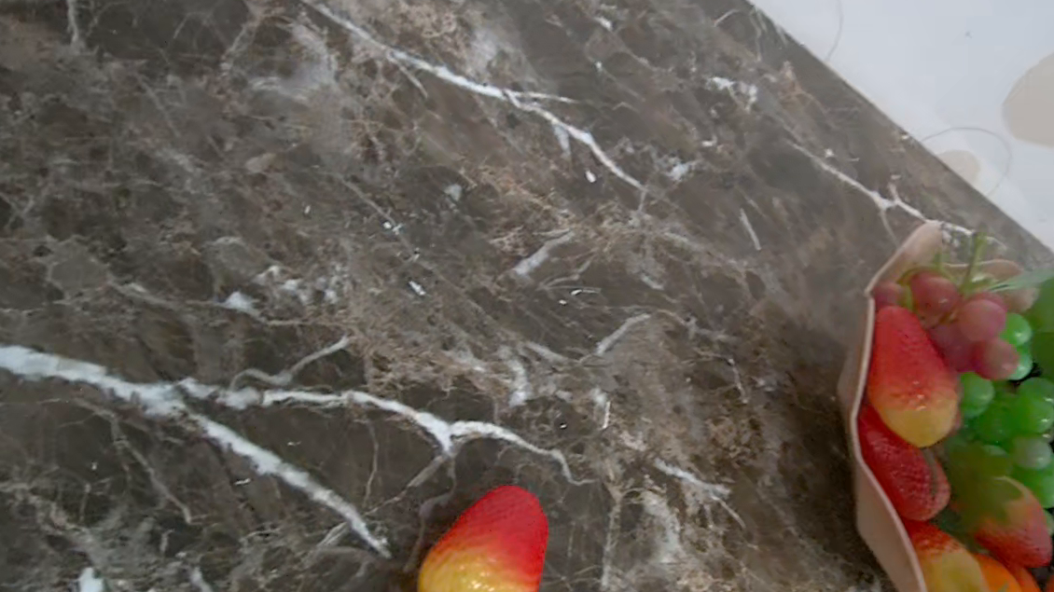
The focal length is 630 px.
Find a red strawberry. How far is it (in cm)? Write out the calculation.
Pixel: (905, 472)
Edge pixels: (859, 437), (939, 508)
Apparent size = √((939 - 859)² + (508 - 437)²) = 107 px
Actual size ≈ 4.7 cm
Distance = focal length · actual size / apparent size = 630 · 4.7 / 107 = 27.7 cm
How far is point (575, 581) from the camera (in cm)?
25.9
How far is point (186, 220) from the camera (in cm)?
22.8
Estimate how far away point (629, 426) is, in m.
0.30
